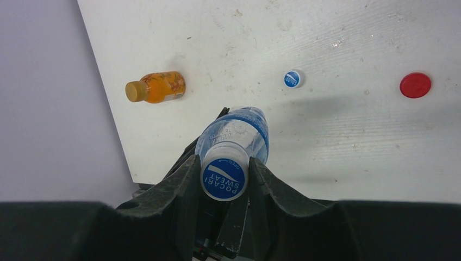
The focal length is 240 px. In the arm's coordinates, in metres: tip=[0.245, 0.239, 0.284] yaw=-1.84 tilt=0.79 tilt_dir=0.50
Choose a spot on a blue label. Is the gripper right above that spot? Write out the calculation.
Blue label: at (223, 178)
Where the gripper would land: (245, 145)
Error right in the image ~ 0.011 m, ignoring height (the point only appears left of the landing spot because of the viewpoint)
Error up in the image ~ -0.002 m
Image right, in the arm's axes = (cos(yaw), sin(yaw)) = (cos(-1.84), sin(-1.84)) = (-0.266, -0.964)
Image up, in the arm's axes = (-sin(yaw), cos(yaw)) = (0.964, -0.266)
Move = error right * image right + error up * image up = 0.011 * (-0.266, -0.964) + (-0.002) * (0.964, -0.266) = (-0.005, -0.010) m
New position = tip + move = (0.245, 0.239) + (-0.005, -0.010) = (0.240, 0.229) m
Distance to move = sqrt((-0.005)**2 + (-0.010)**2) = 0.011 m
Lined up (within 0.02 m)? 0.011 < 0.02, so yes
